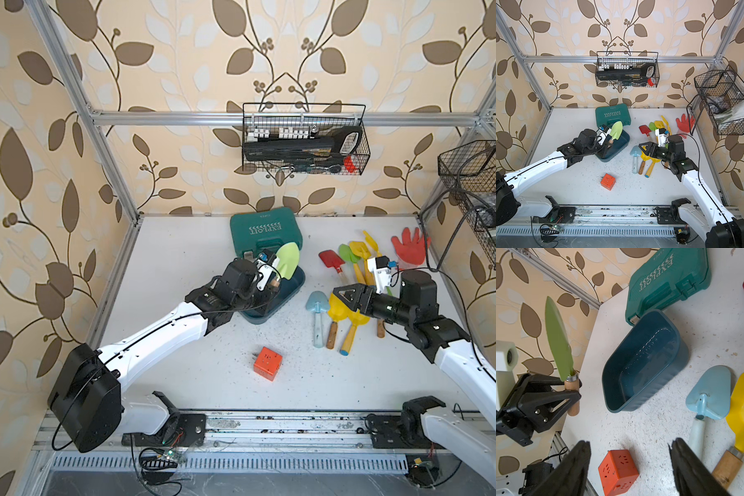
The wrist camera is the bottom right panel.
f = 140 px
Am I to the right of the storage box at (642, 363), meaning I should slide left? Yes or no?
no
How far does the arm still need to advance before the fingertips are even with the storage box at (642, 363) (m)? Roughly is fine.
0.30
